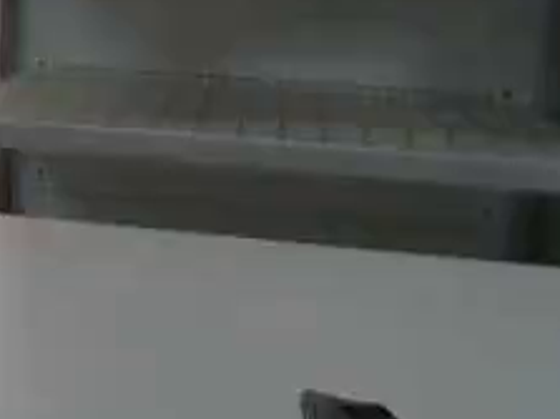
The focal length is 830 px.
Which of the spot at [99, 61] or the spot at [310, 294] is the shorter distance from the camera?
The spot at [310, 294]
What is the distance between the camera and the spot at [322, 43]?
1.44 m
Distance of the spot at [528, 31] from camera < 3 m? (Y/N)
Y
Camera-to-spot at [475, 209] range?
1.49 m
